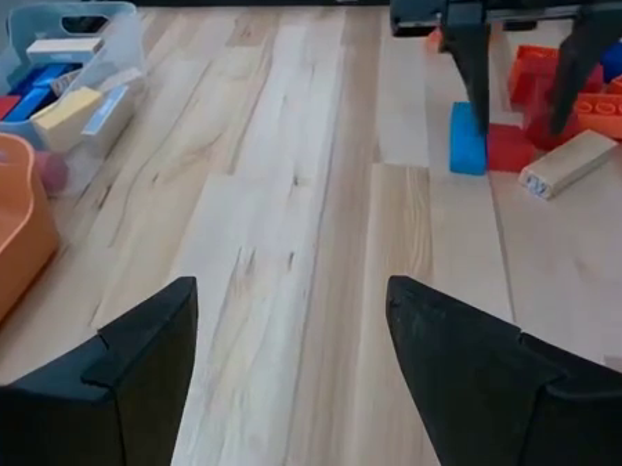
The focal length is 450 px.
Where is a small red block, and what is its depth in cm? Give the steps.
Pixel: (509, 145)
Edge pixels: (487, 148), (534, 148)
Size in the image = 534 - 487 = 47 px
Actual size: about 3.5 cm
Depth = focal length * actual size / size in the image = 450 * 3.5 / 47 = 33.5 cm
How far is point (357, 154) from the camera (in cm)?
37.3
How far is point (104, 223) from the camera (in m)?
0.348
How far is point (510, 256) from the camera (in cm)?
29.2
